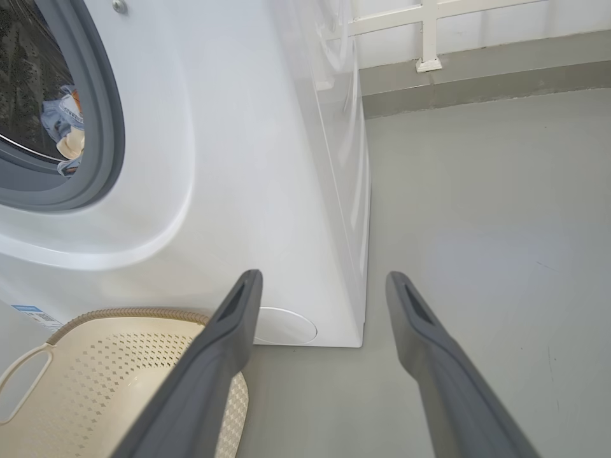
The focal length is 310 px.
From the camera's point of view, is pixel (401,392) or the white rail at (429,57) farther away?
white rail at (429,57)
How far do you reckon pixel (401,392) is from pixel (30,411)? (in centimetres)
47.4
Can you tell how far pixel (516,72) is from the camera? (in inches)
29.1
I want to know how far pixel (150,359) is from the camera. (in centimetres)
49.3
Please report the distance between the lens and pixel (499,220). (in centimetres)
52.6
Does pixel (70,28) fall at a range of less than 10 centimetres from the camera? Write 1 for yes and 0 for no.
0
